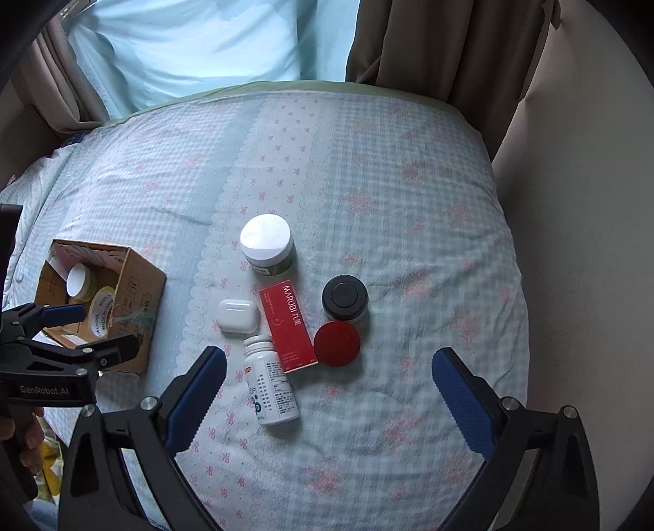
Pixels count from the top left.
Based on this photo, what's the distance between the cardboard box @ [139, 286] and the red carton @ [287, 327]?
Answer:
The real-world distance between the cardboard box @ [139, 286] and the red carton @ [287, 327] is approximately 8.8 inches.
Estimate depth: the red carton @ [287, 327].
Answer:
The red carton @ [287, 327] lies at roughly 11.1 inches from the camera.
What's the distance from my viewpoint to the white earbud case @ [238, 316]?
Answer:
The depth of the white earbud case @ [238, 316] is 12.1 inches.
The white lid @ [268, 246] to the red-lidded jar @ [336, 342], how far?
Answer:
Taking depth into account, the white lid @ [268, 246] and the red-lidded jar @ [336, 342] are 5.5 inches apart.
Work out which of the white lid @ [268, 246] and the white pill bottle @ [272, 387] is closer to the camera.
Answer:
Of the white lid @ [268, 246] and the white pill bottle @ [272, 387], nearest the camera position is the white pill bottle.
